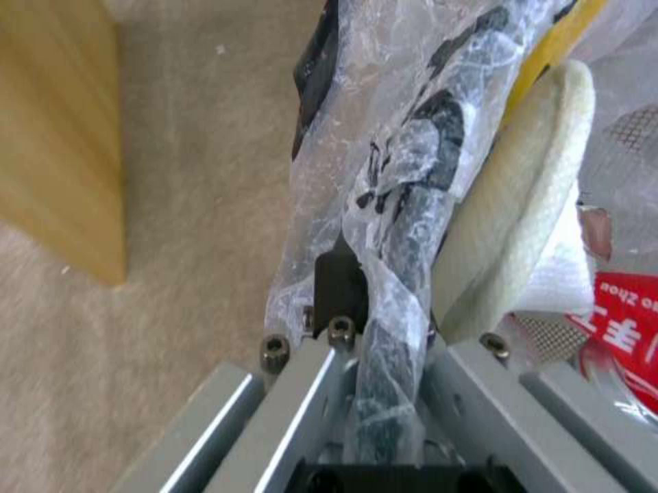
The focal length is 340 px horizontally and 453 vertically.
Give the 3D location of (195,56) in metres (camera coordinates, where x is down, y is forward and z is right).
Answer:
(-0.256, 0.587, -0.235)

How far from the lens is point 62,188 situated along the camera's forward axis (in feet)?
1.208

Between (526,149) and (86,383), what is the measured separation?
1.757 ft

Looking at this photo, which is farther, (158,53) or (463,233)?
(158,53)

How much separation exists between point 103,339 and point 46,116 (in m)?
0.227

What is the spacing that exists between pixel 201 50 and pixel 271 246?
12.24 inches

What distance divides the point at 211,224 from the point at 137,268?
0.116 meters

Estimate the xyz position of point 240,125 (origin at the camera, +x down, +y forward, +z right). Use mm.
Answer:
(-152, 550, -144)

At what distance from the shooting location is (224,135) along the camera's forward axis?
54.4 centimetres

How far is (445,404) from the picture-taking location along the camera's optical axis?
0.093 m

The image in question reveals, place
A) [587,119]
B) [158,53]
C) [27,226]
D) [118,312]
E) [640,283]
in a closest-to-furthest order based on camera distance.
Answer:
[587,119]
[640,283]
[27,226]
[118,312]
[158,53]

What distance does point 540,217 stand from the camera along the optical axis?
0.112 metres

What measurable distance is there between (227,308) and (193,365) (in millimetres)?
72

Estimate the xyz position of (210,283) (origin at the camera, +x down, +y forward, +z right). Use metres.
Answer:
(0.037, 0.485, -0.172)

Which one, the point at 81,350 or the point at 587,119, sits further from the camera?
the point at 81,350

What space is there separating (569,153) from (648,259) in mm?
122

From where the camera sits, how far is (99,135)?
471 mm

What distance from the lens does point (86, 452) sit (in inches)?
16.44

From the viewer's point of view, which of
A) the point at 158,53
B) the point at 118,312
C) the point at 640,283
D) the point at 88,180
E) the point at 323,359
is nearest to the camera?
the point at 323,359

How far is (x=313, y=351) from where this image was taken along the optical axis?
0.091 m

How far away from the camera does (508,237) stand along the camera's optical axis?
118mm

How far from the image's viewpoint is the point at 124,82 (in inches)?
22.37

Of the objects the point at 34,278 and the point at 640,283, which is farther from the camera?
the point at 34,278
